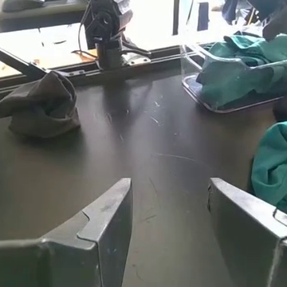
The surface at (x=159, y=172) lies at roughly 14.3 in from the camera.
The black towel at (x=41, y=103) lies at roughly 15.5 in from the camera.
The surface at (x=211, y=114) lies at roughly 18.0 in from the camera.
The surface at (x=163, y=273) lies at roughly 10.2 in from the camera.
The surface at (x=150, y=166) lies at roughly 14.7 in from the camera.
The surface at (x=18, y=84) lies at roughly 21.2 in from the camera.
